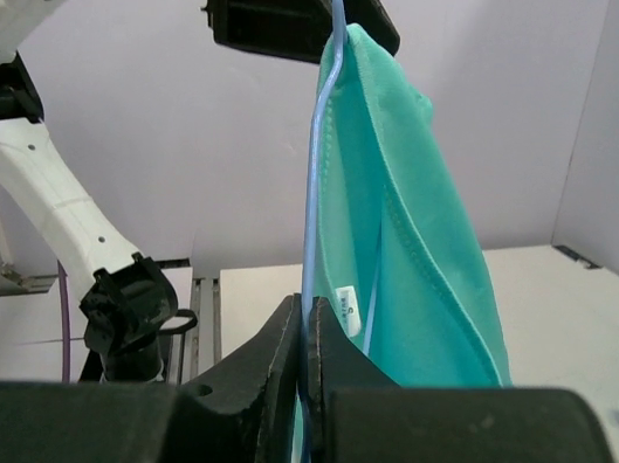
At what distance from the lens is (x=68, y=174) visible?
0.494 metres

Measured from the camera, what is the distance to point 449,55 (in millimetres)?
787

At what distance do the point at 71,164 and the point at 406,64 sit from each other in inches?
22.39

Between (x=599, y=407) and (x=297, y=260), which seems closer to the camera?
(x=599, y=407)

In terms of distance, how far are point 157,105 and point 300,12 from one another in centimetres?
53.5

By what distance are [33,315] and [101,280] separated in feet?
1.033

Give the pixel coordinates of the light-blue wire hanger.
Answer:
(314, 168)

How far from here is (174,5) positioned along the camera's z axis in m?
0.687

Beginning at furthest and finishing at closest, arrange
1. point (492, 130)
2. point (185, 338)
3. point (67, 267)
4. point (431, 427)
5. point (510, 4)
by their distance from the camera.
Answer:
point (492, 130) → point (510, 4) → point (185, 338) → point (67, 267) → point (431, 427)

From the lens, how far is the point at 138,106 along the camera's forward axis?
72.8cm

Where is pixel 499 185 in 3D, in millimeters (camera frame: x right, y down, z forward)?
(373, -90, 892)

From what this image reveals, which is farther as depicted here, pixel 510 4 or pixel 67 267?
pixel 510 4

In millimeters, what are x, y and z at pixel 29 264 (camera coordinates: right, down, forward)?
(-465, 56, 771)

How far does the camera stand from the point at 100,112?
0.721m

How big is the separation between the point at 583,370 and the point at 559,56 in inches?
22.32

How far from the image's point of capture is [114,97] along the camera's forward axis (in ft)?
2.354

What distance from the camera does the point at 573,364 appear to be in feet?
1.861

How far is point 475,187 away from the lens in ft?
2.903
